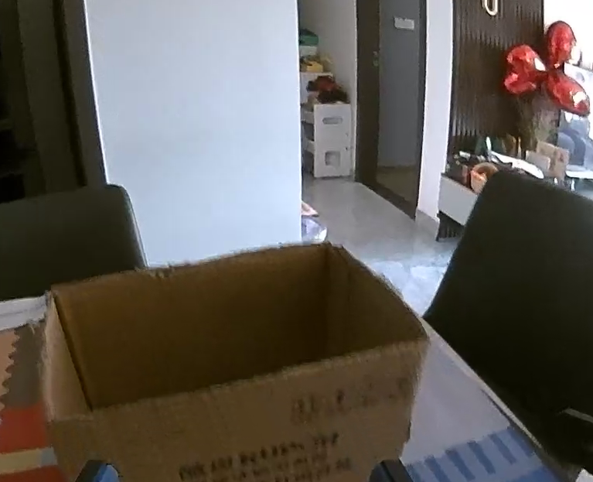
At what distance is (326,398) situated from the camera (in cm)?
25.8

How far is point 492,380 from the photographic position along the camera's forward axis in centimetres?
77.7

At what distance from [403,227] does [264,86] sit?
5.637 feet

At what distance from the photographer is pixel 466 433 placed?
1.274 ft

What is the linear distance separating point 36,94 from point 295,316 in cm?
133.0

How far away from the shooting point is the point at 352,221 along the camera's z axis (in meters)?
2.933

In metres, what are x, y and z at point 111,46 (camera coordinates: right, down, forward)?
(-0.480, -0.562, 1.169)

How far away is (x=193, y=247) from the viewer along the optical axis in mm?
1478

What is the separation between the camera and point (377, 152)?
12.076ft

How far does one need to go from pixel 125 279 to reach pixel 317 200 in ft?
9.701

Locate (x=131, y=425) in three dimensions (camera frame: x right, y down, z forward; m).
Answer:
(-0.083, 0.092, 0.217)

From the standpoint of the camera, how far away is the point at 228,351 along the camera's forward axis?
15.49 inches

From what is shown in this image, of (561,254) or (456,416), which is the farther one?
(561,254)

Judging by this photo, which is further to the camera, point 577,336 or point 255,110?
point 255,110

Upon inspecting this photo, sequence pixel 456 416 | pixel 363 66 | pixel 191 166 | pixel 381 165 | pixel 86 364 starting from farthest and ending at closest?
pixel 381 165
pixel 363 66
pixel 191 166
pixel 456 416
pixel 86 364

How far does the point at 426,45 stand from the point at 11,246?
246.8 cm

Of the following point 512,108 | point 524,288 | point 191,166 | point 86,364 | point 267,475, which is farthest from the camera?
point 512,108

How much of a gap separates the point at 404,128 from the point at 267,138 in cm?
225.5

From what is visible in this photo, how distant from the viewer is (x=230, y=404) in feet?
0.766

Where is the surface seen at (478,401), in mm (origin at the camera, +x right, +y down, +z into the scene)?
(185, 149, 429)

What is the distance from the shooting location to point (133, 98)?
49.12 inches

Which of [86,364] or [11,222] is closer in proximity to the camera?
[86,364]

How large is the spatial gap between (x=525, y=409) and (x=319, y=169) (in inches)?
122.77
